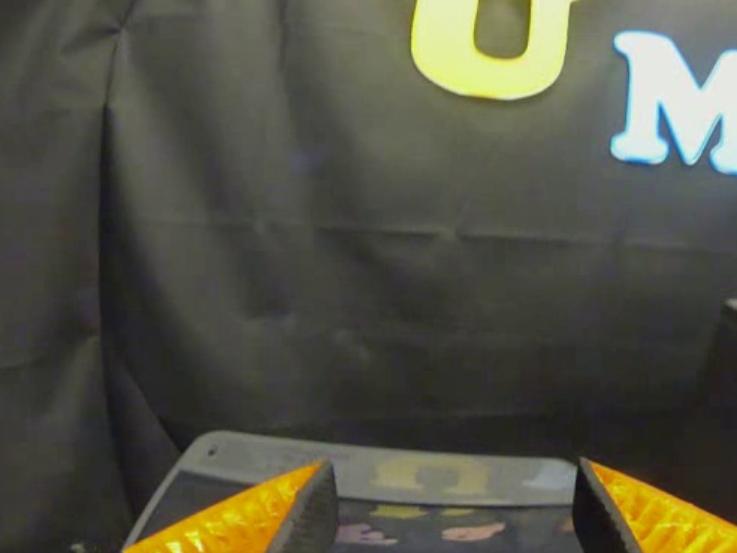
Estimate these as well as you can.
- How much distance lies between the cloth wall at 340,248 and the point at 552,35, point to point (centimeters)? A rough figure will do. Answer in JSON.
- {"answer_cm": 58}
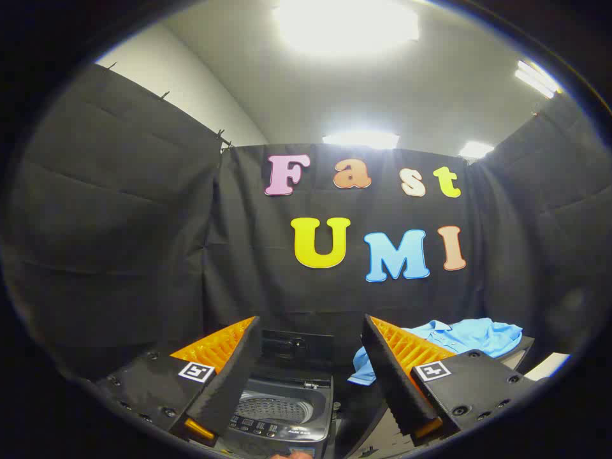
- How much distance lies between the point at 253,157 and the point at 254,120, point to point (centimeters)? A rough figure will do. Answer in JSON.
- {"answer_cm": 166}
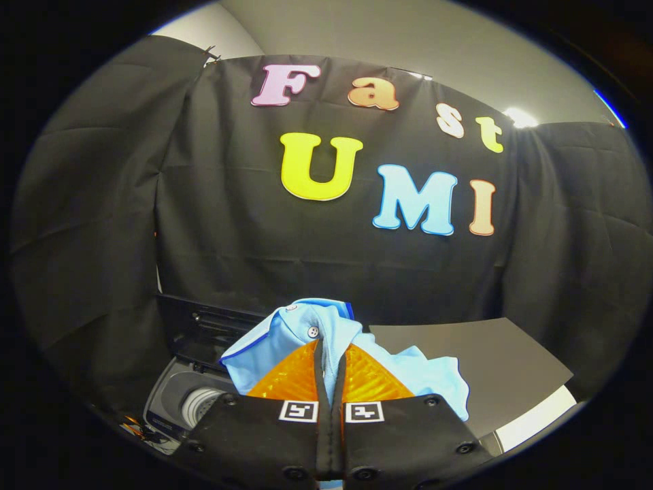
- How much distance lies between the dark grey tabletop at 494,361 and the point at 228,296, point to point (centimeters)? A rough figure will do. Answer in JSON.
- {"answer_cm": 91}
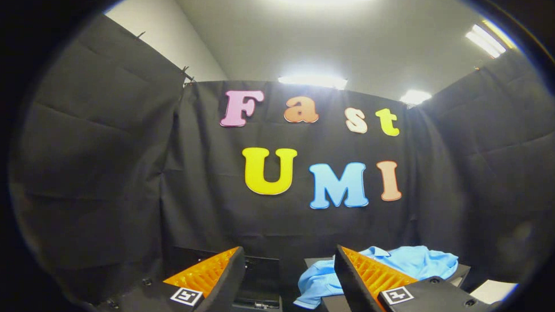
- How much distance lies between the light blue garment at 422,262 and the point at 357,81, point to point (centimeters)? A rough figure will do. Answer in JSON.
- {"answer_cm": 316}
